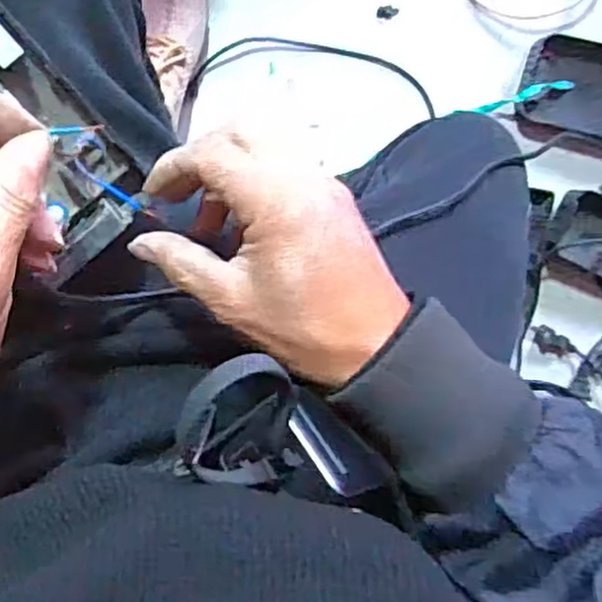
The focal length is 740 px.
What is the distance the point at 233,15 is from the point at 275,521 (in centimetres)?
67.6

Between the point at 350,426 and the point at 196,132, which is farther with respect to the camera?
the point at 196,132

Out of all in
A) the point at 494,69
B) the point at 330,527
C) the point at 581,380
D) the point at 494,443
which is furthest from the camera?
the point at 581,380

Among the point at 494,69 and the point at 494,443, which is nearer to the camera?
the point at 494,443

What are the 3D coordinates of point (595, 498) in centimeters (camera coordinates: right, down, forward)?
(11.4, 7.6, 32.0)

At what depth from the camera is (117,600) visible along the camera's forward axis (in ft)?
0.85

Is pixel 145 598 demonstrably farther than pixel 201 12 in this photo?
No

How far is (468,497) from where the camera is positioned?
1.114 feet

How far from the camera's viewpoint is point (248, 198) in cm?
32.0

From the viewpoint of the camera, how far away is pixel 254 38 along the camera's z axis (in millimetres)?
833

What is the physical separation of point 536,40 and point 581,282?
28.8 cm

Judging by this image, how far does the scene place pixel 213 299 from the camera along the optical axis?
13.20 inches

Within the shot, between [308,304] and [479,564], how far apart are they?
0.433ft

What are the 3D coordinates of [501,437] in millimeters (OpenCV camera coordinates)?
(83, 56, 333)

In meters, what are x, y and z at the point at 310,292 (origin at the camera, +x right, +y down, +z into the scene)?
(0.003, -0.004, 0.322)

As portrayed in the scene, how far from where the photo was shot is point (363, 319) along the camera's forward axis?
32.9 cm

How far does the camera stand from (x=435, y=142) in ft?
2.24

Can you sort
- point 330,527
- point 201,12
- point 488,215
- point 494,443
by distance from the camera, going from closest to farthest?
point 330,527 < point 494,443 < point 488,215 < point 201,12

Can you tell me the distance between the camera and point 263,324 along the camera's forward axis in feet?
1.08

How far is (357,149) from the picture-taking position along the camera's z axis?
862mm

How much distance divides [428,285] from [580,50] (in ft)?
1.43

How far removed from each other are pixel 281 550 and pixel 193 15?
0.64 meters

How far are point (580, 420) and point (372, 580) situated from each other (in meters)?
0.11
